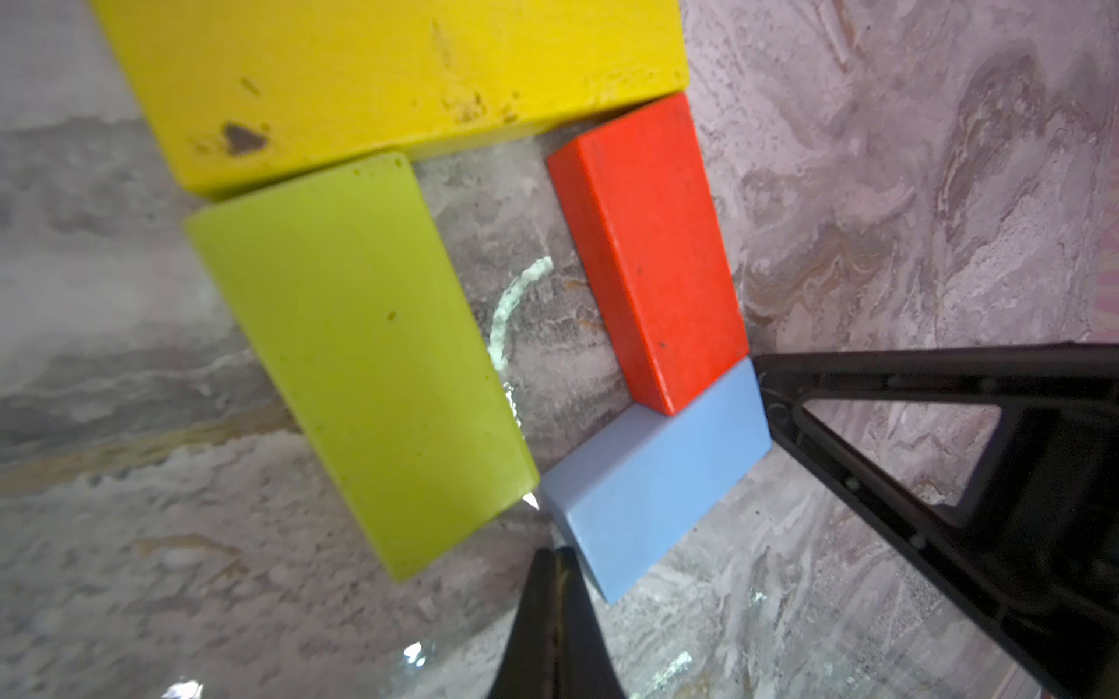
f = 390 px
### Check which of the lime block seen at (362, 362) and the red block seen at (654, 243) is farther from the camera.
the red block

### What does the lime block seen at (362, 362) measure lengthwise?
6.0 cm

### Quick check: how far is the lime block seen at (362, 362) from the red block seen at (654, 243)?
5.9 cm

